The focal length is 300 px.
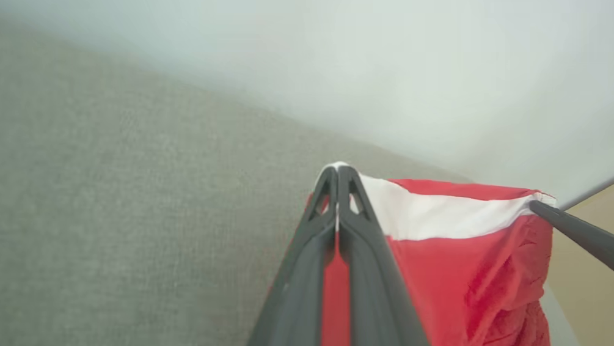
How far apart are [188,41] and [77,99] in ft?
0.703

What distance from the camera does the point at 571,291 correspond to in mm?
1110

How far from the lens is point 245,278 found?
23.4cm

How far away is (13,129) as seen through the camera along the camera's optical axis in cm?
22.0

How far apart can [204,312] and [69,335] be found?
72 millimetres

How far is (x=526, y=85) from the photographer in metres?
0.598

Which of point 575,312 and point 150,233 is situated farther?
point 575,312

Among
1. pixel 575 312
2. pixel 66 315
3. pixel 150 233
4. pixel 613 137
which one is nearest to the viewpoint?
pixel 66 315

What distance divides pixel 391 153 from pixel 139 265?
1.926 feet

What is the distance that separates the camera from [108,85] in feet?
0.987

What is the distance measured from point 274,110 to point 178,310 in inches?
16.11

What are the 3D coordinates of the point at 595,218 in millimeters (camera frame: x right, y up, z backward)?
(1217, -195, -1103)

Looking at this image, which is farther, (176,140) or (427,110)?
(427,110)

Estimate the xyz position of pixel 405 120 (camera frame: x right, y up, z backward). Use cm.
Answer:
(21.4, 11.3, -62.1)

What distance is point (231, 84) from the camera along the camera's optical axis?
1.642 ft

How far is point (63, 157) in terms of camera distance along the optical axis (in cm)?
22.5

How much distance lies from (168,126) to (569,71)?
793 mm

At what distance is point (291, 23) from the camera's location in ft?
1.448

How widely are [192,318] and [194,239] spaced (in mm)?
57

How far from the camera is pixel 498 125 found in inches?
26.81

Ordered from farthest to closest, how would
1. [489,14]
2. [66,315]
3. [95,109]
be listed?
[489,14] > [95,109] > [66,315]

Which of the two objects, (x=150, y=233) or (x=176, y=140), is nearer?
(x=150, y=233)

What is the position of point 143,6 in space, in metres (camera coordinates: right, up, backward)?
(-0.215, 0.220, -0.396)
